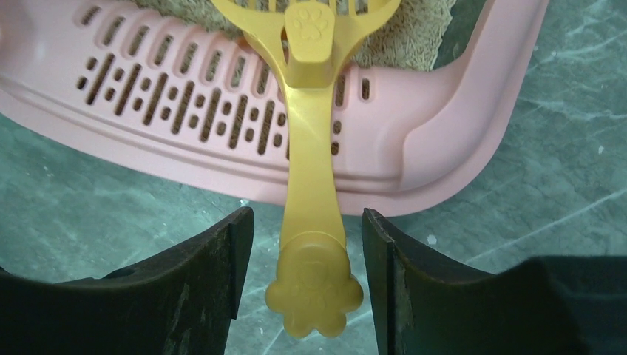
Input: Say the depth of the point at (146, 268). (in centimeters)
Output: About 7.9 centimeters.
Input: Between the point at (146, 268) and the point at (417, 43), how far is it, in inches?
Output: approx 7.5 inches
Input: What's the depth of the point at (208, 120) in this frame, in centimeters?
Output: 14.8 centimeters, roughly.
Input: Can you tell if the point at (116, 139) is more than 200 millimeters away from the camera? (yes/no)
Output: No
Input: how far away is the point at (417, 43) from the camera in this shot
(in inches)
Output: 7.8 inches, roughly.
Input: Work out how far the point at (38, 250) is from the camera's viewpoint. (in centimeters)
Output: About 23.2 centimeters.
